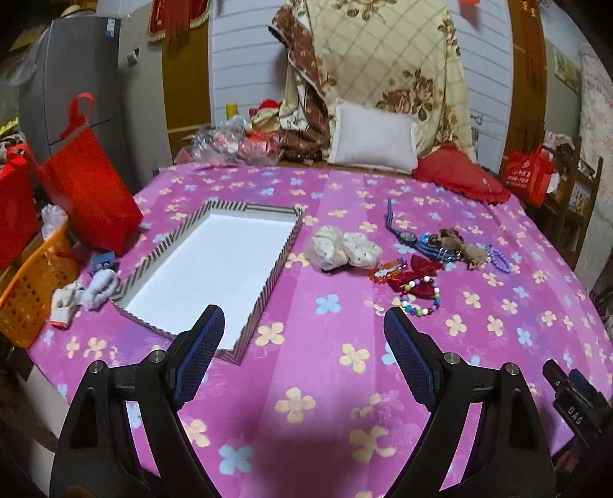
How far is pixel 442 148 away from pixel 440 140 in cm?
7.7

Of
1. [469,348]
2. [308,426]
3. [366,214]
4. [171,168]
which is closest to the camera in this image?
[308,426]

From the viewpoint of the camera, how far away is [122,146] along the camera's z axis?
0.991 m

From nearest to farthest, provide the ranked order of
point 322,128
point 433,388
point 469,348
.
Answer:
1. point 433,388
2. point 469,348
3. point 322,128

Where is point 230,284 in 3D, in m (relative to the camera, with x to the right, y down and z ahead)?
(-0.113, 0.052, 0.351)

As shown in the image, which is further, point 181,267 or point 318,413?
point 181,267

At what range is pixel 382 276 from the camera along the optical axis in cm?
35.7

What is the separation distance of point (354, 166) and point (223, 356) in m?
0.920

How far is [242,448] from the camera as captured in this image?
0.547 ft

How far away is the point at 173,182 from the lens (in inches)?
26.59

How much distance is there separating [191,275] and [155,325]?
0.110 meters

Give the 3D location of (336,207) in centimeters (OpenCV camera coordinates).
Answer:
(8.0, -10.4, 56.4)

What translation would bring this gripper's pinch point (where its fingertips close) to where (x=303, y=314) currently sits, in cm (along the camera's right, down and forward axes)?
(0.1, 5.2, 18.1)

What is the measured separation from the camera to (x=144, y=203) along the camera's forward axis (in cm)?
59.5

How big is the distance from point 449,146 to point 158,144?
1.747 m

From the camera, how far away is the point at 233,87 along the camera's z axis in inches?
41.10

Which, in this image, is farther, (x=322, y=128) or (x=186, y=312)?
(x=322, y=128)

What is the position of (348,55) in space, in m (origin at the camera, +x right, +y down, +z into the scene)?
(0.208, -0.896, 0.797)

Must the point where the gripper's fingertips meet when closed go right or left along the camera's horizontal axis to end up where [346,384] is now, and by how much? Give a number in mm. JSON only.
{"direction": "right", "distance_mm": 49}

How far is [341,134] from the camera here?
3.207ft

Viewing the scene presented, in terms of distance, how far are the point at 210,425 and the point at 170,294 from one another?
0.215 m

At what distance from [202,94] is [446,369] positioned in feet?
4.905

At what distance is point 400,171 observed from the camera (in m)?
0.928

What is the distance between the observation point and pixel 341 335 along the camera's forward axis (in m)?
0.284

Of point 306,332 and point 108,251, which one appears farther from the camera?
point 108,251

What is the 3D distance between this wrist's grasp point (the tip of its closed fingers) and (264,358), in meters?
0.164

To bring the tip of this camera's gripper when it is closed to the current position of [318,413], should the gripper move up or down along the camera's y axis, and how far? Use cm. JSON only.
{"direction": "down", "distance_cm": 13.5}
